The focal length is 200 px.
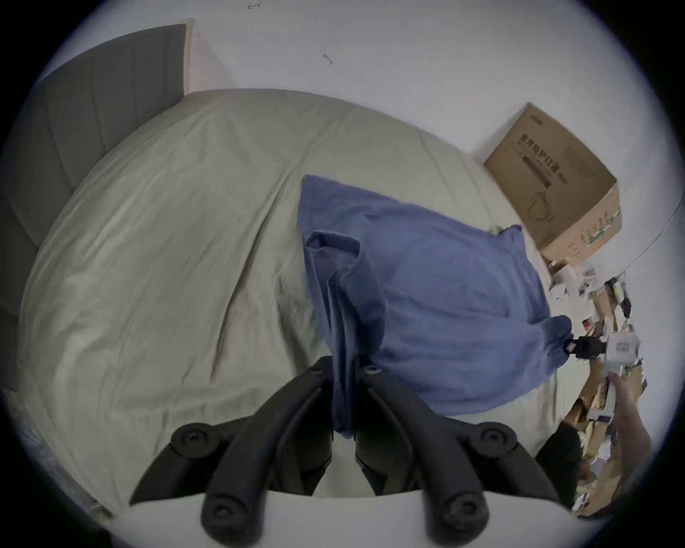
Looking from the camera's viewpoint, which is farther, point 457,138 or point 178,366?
point 457,138

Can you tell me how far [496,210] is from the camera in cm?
51.8

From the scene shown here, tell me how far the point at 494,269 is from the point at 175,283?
0.504 meters

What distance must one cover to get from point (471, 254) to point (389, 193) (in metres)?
0.186

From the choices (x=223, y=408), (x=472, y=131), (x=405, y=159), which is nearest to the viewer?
(x=223, y=408)

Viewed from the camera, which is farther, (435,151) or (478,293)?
(435,151)

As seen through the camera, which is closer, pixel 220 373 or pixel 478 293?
pixel 220 373

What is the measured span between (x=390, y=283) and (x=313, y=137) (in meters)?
0.360

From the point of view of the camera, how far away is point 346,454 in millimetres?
140

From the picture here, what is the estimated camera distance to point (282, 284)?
0.669ft

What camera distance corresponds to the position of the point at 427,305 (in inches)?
9.41

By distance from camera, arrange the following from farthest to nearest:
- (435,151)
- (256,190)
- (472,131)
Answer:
(472,131)
(435,151)
(256,190)

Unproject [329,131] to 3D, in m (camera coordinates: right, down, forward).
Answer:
(-0.033, -0.345, 0.410)

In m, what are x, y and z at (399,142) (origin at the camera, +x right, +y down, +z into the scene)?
(0.166, -0.393, 0.503)

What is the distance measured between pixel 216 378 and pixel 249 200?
0.217 metres

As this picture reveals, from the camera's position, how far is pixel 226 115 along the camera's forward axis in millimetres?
360

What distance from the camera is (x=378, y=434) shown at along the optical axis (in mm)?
65

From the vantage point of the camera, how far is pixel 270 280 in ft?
0.661

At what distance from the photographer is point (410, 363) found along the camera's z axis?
0.705ft

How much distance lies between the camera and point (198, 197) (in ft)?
0.729

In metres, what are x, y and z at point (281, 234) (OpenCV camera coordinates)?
(-0.073, -0.048, 0.232)

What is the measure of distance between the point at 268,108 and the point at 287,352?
0.623 m

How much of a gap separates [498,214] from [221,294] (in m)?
0.739
